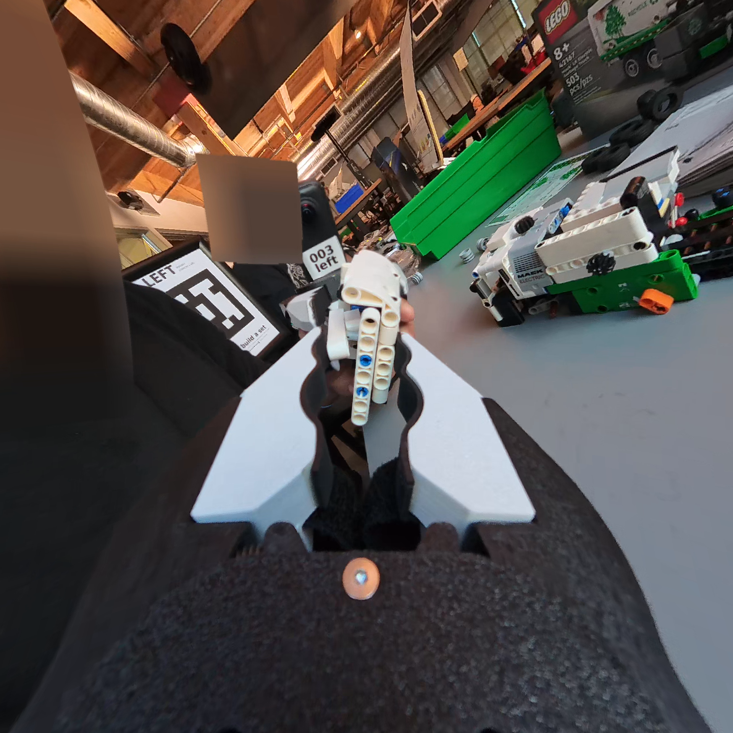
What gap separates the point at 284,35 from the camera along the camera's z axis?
3.191 metres

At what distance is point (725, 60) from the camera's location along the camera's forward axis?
0.334 m

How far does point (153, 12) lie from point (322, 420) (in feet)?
15.063

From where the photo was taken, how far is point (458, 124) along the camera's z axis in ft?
12.714

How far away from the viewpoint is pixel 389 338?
0.408ft

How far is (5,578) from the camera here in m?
0.166

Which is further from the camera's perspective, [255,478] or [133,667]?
[255,478]

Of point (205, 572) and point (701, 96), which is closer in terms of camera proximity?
point (205, 572)

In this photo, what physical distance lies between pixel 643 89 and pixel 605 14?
0.099 meters

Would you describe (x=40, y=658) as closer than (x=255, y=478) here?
No

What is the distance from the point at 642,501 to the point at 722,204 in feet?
0.655

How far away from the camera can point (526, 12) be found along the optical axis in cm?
485.2

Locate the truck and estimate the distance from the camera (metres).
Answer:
[575,257], 0.194 metres

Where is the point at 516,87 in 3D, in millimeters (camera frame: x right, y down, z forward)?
(1235, -2296, 2536)

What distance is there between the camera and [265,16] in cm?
310.0

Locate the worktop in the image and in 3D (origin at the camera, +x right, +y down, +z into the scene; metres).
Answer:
[555,396], at (0.117, 0.019, 0.190)

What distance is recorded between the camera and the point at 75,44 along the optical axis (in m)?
2.596

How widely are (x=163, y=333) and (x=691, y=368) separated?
43.0 centimetres

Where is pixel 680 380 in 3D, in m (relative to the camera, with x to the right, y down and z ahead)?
(0.152, 0.007, 0.148)
